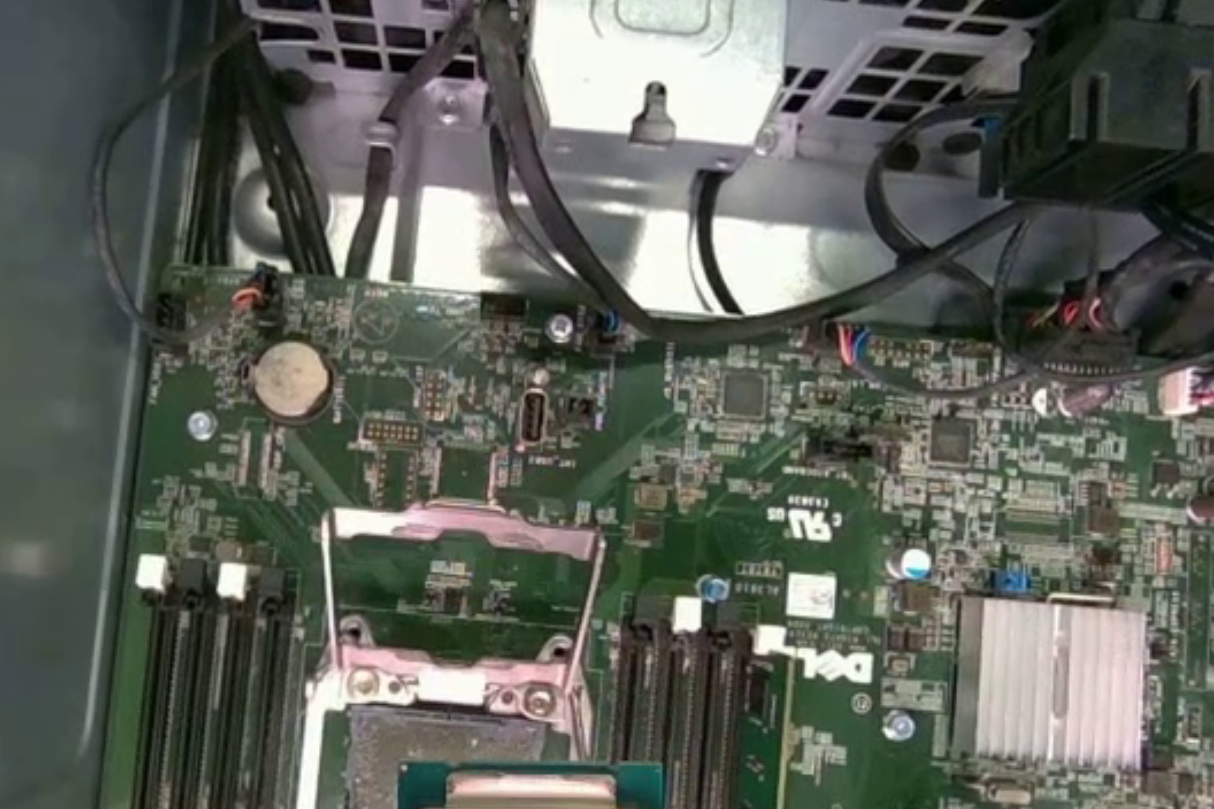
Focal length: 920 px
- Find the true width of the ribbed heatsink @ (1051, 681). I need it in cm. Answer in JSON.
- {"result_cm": 4.7}
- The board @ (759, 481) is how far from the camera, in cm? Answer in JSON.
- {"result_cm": 24.9}
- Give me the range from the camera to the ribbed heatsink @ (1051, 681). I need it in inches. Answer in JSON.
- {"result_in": 9.2}
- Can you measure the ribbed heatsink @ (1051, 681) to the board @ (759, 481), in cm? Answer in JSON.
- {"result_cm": 9.0}
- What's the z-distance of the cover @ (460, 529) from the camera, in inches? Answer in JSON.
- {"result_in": 9.4}
